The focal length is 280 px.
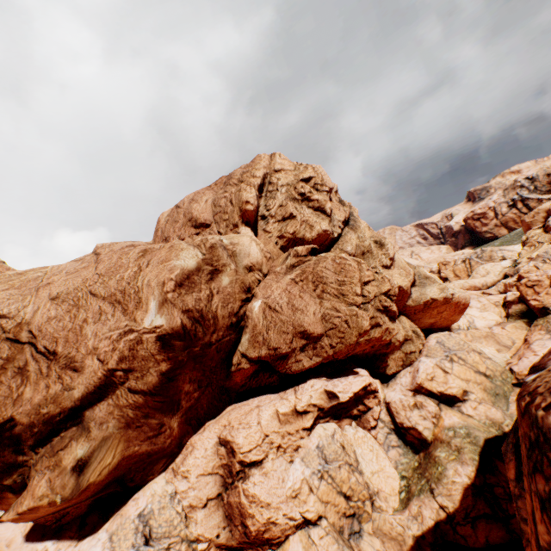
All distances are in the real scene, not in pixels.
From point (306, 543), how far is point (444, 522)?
875cm

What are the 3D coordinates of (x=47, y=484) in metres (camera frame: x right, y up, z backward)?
(-11.33, -10.38, -13.70)

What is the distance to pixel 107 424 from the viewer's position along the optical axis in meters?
14.9

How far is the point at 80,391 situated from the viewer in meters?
14.5

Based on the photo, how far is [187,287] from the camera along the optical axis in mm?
17719

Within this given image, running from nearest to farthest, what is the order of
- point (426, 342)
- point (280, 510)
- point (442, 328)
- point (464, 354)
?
point (280, 510) < point (464, 354) < point (426, 342) < point (442, 328)

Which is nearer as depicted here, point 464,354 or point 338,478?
point 338,478

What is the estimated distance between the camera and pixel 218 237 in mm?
21656

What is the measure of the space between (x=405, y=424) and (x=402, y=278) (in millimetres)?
12387

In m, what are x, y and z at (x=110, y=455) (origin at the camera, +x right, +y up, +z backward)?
(-8.99, -9.78, -15.02)

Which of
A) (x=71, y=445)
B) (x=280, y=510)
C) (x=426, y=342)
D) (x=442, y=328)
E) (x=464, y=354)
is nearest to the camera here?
(x=71, y=445)

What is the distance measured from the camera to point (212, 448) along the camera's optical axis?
18.6 meters

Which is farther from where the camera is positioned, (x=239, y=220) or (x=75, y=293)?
(x=239, y=220)

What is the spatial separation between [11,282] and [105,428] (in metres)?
11.4

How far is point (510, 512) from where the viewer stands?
15.6 m

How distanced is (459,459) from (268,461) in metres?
12.8

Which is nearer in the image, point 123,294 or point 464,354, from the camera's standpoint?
point 123,294

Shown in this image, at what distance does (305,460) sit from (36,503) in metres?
14.9

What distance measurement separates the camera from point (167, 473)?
707 inches

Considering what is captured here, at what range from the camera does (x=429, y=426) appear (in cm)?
2167

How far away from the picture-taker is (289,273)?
2367cm

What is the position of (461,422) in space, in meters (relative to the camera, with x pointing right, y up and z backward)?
(13.81, -10.87, -20.41)

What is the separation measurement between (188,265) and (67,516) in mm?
16375
